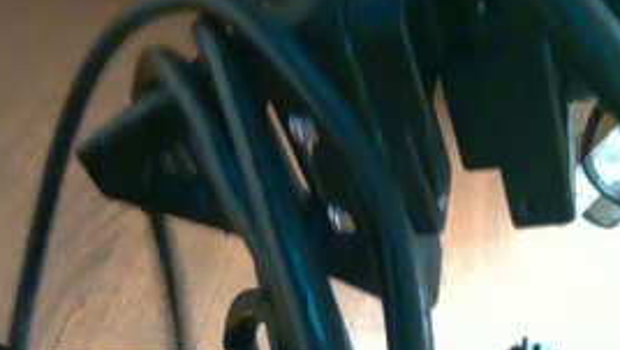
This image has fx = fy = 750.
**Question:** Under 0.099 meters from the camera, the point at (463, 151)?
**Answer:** no

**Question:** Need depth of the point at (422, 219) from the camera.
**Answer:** That's 0.134 meters.

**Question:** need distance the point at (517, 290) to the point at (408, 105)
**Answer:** About 0.583 meters.

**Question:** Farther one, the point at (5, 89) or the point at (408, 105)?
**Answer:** I think the point at (5, 89).

